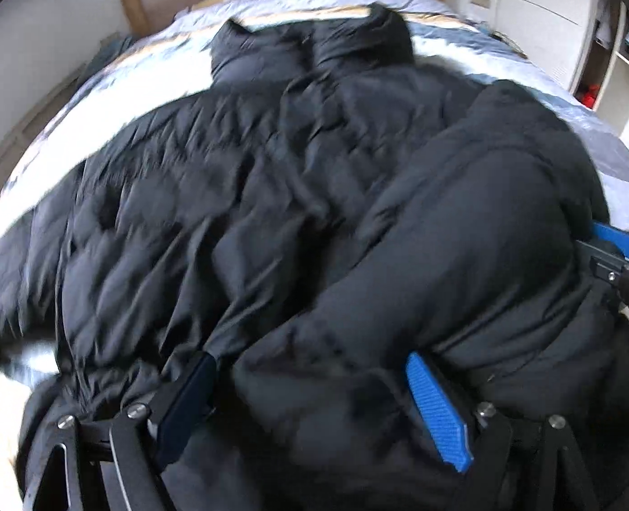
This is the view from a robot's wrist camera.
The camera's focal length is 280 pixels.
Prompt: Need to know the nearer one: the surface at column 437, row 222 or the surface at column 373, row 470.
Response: The surface at column 373, row 470 is closer to the camera.

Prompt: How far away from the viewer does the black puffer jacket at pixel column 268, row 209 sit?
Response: Estimated at 159 mm.

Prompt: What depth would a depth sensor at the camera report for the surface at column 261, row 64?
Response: The surface at column 261, row 64 sits about 270 mm away.

